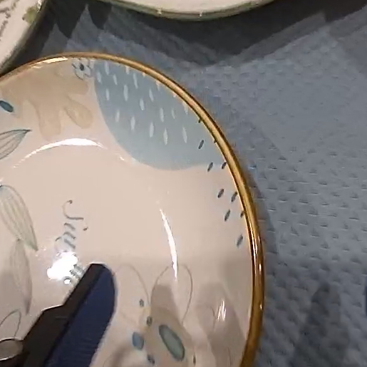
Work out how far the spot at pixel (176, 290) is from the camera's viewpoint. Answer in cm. approximately 14.8 cm
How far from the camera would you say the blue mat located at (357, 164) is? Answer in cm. approximately 14.5 cm
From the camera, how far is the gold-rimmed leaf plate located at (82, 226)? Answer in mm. approximately 170 mm
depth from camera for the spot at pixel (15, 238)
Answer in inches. approximately 7.1 in
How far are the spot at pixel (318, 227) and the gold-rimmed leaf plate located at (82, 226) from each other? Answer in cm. approximately 10.2 cm
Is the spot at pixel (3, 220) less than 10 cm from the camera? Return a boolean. false
